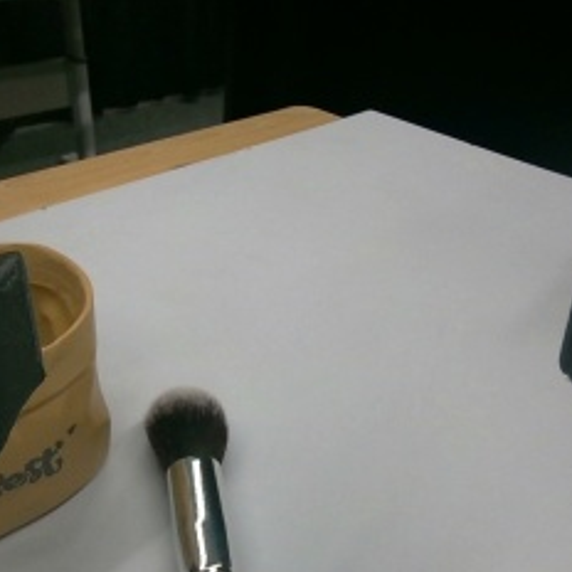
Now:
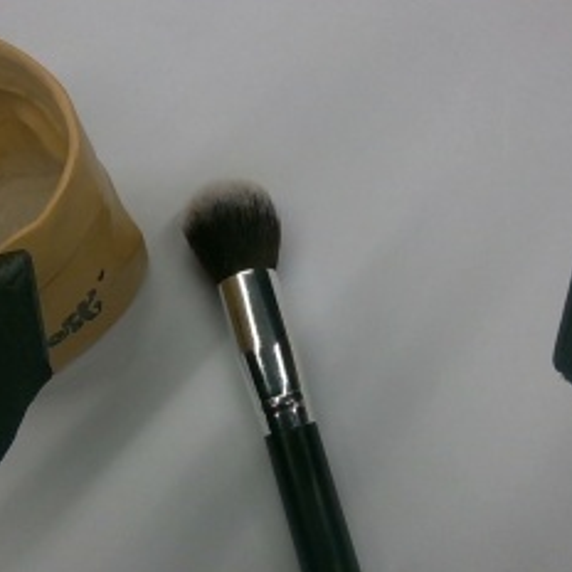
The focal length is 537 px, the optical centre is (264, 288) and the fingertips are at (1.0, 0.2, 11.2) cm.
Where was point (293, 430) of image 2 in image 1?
out of view
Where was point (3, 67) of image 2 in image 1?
[47, 268]
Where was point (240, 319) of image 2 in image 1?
[182, 497]
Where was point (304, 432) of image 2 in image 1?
out of view
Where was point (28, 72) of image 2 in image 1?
[66, 269]
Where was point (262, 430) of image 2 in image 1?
out of view
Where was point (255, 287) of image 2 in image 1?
[200, 473]
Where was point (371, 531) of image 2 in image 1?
out of view
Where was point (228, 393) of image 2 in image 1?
out of view
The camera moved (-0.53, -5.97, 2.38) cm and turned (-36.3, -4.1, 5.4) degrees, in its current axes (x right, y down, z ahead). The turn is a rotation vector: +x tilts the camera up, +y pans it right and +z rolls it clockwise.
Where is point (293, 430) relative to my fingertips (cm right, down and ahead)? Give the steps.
Same point in image 1: out of view, so can't triangulate
Depth by eye ≈ 16.1 cm
Right of the camera = (x − centre x) × depth ÷ focal length = (293 − 264) × 16.1 ÷ 537 = 0.9 cm
Down from the camera = (y − centre y) × depth ÷ focal length = (430 − 288) × 16.1 ÷ 537 = 4.3 cm
From the fingertips = (right, down, depth) − fingertips = (0.9, 4.3, 16.1) − (1.0, 0.2, 11.2) = (-0.1, 4.1, 4.9) cm
Between the fingers? no
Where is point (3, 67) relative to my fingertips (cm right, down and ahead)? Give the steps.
Same point in image 1: (47, 268)
Lens distortion: small
With the camera's turn undone = (47, 268) rotated by (36.3, 4.1, -5.4) degrees = (23, -103)
Disparity in y = -103 − 67 = -170 px
Pixels from centre = -103 − 288 = -391 px
Depth = (focal length × move down − pixels from centre × move ahead) ÷ disparity = (537 × (-5.97) − (-391) × 2.38) ÷ (-170) = (-3205.89 − (-930.58)) ÷ (-170) = -2275.31 ÷ (-170) = 13.4 cm
Right of the camera = (x − centre x) × depth ÷ focal length = (3 − 264) × 13.4 ÷ 537 = -6.5 cm
Down from the camera = (y − centre y) × depth ÷ focal length = (67 − 288) × 13.4 ÷ 537 = -5.5 cm
From the fingertips = (right, down, depth) − fingertips = (-6.5, -5.5, 13.4) − (1.0, 0.2, 11.2) = (-7.5, -5.7, 2.2) cm
Between the fingers? no
